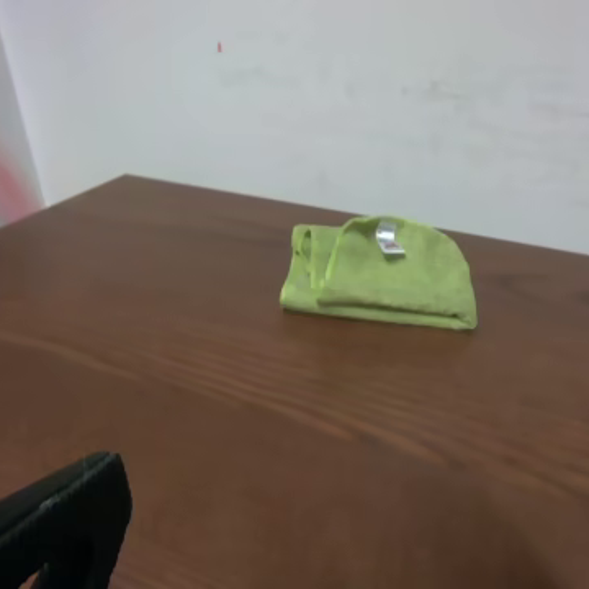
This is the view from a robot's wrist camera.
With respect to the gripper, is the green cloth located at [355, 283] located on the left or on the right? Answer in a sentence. The green cloth located at [355, 283] lies to the gripper's left.
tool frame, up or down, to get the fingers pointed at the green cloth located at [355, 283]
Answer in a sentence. To aim directly at the green cloth located at [355, 283], the end effector must shift, in its own frame, down.
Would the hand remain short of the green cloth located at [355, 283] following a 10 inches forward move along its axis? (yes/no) yes
